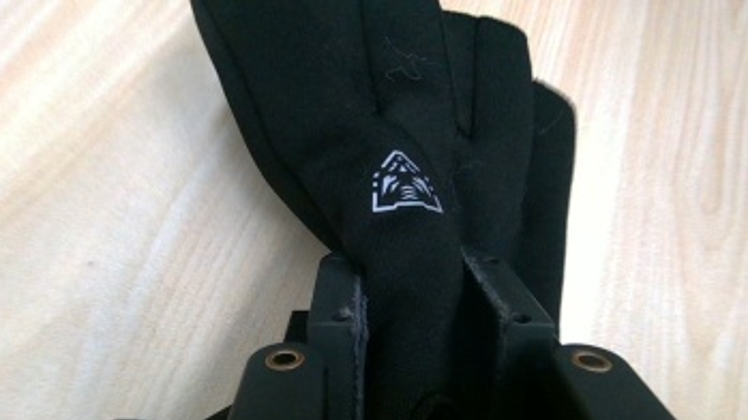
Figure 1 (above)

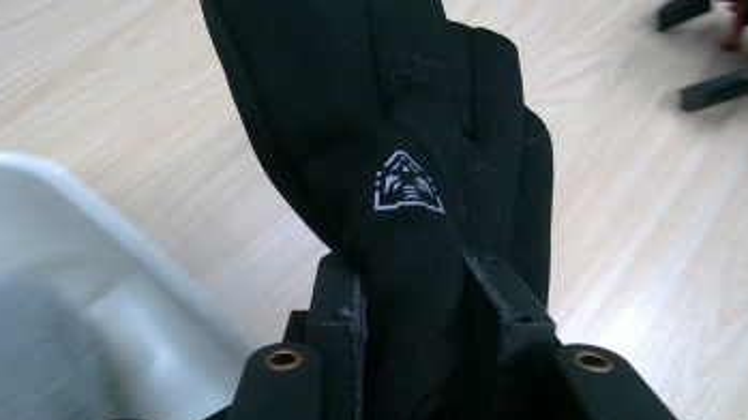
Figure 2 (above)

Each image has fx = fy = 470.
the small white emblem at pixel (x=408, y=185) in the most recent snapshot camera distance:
3.8 in
